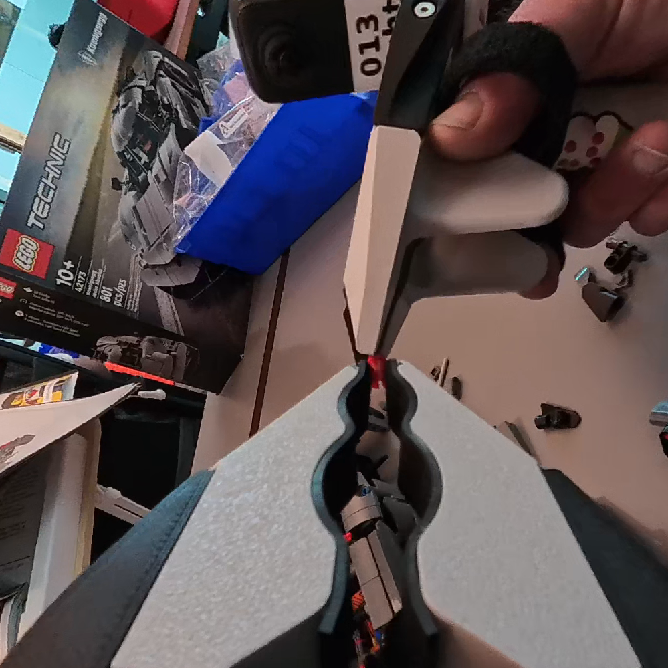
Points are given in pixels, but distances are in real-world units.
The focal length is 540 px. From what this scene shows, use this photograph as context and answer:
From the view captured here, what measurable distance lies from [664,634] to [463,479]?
37 millimetres

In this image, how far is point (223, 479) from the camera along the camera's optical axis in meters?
0.092

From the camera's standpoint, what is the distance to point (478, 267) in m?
0.185

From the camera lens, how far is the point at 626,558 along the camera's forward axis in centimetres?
7.0

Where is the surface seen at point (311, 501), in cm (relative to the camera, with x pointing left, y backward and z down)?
(0.4, -8.6, 2.8)

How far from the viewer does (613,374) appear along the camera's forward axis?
0.250m

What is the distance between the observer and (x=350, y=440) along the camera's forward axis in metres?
0.103

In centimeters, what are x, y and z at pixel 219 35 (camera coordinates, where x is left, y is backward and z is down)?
(45.5, -252.4, -118.9)

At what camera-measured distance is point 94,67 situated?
0.699 meters

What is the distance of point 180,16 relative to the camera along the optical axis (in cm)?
235.9

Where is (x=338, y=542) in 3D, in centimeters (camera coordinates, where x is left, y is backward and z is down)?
(-0.1, -7.6, 3.2)

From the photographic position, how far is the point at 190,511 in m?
0.085

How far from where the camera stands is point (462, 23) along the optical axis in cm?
18.8

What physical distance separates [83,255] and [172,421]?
708 mm
